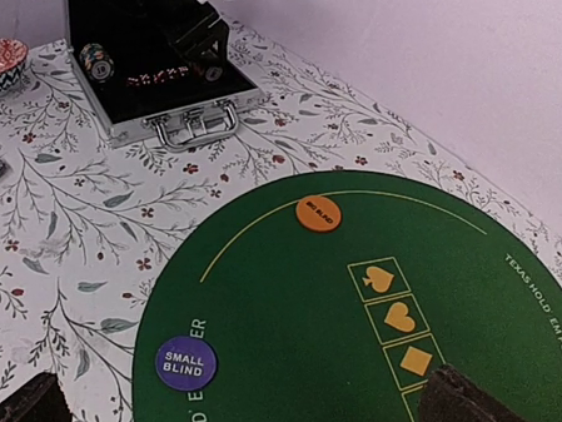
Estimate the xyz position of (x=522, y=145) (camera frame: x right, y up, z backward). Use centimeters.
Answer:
(32.3, 8.0, -50.1)

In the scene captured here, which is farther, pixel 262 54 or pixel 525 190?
pixel 262 54

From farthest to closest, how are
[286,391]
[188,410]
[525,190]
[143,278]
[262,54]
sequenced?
[262,54]
[525,190]
[143,278]
[286,391]
[188,410]

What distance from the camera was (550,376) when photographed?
1.180ft

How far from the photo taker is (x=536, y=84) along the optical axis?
0.452 metres

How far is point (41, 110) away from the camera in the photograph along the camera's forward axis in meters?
0.483

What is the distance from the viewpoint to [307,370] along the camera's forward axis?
1.091 ft

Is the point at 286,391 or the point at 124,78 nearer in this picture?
the point at 286,391

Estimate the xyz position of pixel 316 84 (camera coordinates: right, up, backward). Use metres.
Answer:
(0.056, 0.195, -0.640)

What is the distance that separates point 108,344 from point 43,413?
0.826 feet

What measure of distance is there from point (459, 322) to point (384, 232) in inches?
4.97

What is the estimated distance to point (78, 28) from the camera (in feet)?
1.689

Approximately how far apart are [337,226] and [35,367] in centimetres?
31.6

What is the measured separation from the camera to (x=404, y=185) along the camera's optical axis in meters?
0.511

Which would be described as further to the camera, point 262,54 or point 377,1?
point 262,54

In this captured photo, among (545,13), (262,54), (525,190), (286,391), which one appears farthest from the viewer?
(262,54)

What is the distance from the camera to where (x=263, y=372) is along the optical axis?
1.063ft

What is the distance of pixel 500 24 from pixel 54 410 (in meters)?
0.562

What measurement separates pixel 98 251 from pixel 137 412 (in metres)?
0.157

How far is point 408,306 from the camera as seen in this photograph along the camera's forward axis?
39.2 centimetres

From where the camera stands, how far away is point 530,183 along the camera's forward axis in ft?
1.695

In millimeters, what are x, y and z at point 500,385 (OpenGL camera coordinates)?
(209, -166, -347)

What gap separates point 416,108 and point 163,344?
0.476 m
